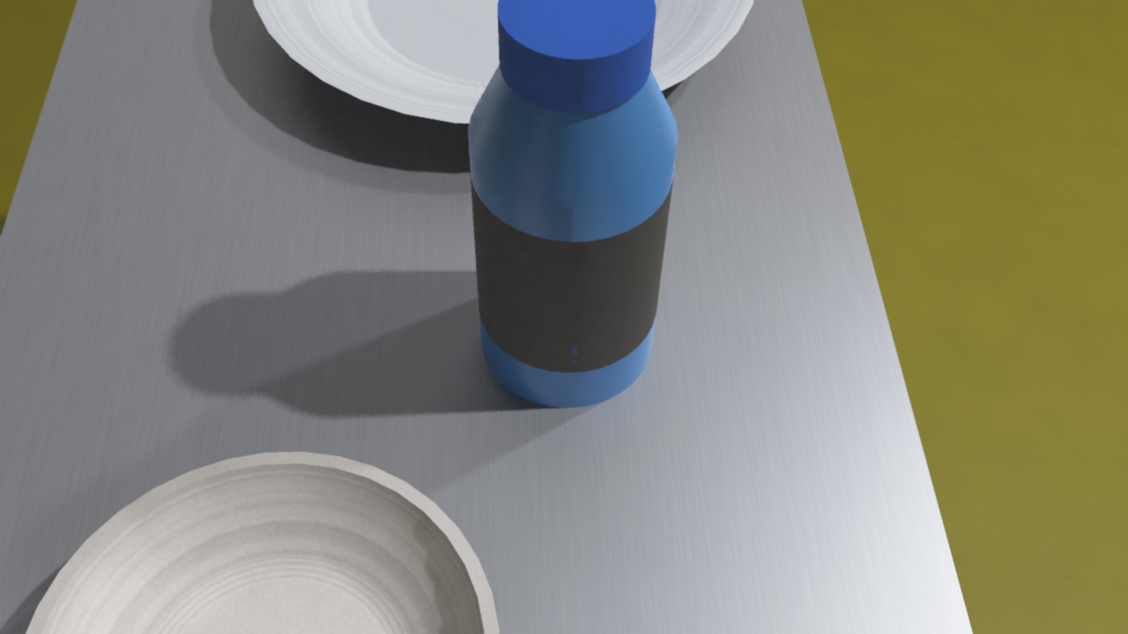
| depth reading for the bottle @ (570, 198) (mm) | 236 |
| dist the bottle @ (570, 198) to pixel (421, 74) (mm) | 138 |
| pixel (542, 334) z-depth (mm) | 271 |
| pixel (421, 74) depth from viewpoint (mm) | 358 |
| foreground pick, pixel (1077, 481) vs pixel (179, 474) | pixel (179, 474) |
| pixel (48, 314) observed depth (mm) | 309 |
